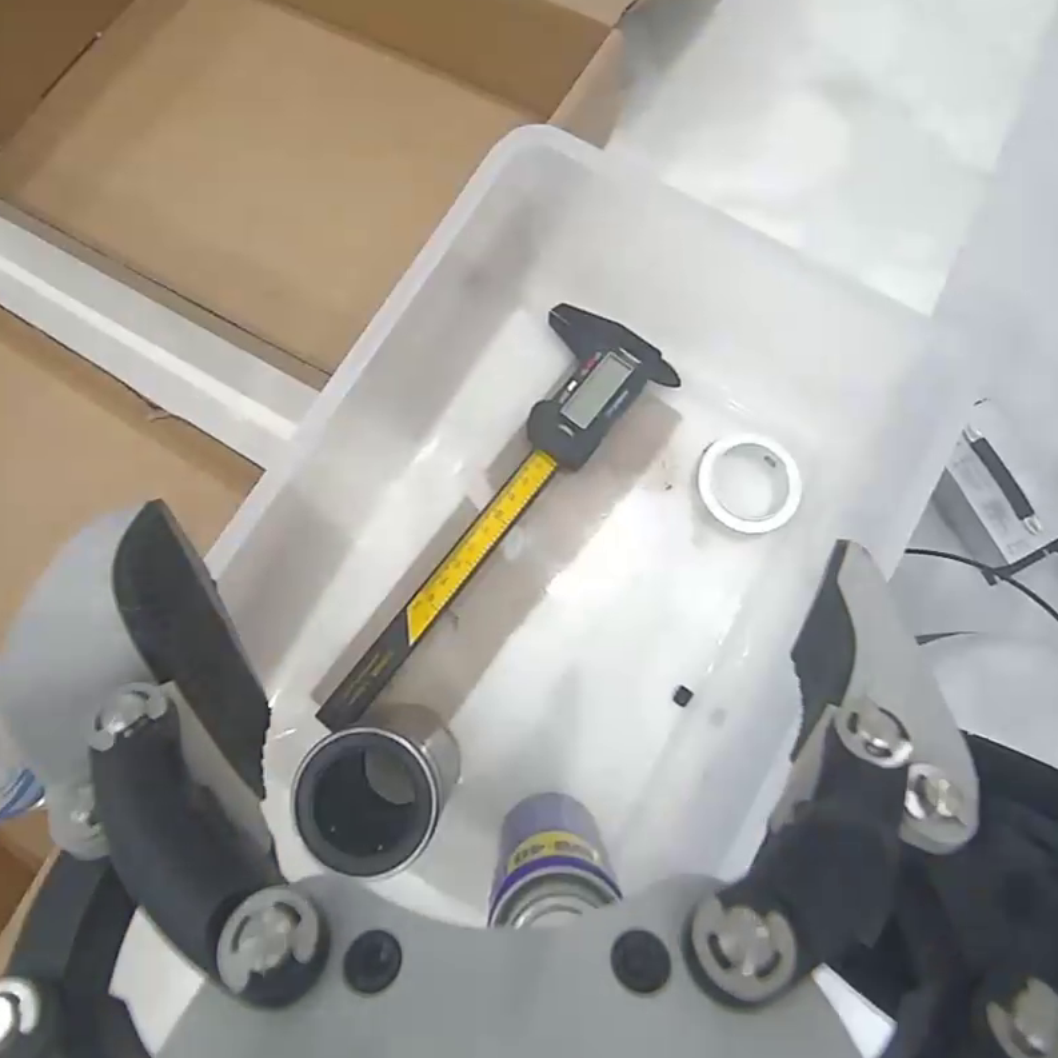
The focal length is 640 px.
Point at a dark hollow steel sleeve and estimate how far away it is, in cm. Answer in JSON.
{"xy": [374, 794], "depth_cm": 24.1}
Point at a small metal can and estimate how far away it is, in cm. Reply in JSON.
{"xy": [558, 858], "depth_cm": 19.7}
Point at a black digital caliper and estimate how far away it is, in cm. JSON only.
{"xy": [522, 499], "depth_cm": 29.9}
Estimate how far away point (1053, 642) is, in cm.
93.6
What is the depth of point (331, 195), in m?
0.35
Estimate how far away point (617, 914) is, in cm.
6.2
